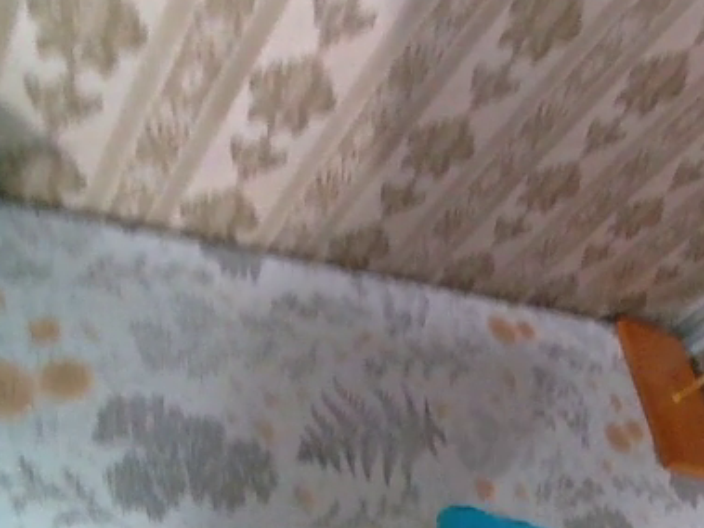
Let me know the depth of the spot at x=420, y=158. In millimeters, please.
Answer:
629 mm
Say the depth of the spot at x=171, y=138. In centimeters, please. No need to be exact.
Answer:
56 cm
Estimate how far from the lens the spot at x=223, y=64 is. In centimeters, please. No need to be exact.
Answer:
52 cm
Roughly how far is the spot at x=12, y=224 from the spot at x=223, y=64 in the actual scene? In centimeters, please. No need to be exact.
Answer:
19 cm
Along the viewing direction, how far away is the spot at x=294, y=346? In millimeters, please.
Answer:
614 mm
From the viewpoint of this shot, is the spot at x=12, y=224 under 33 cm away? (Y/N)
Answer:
N
